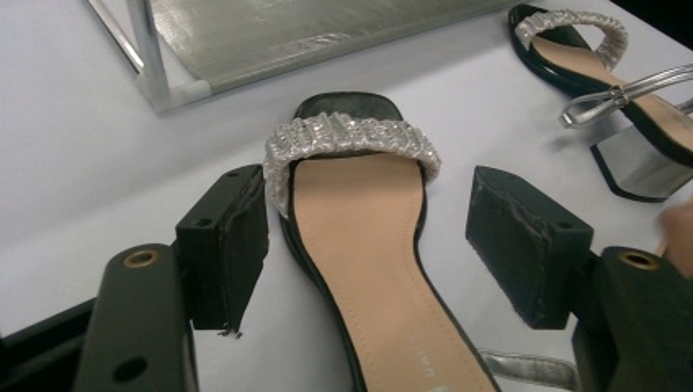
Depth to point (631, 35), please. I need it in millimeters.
458 millimeters

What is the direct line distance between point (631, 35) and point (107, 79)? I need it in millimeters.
588 millimeters

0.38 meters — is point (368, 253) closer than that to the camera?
yes

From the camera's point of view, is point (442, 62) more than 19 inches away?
no

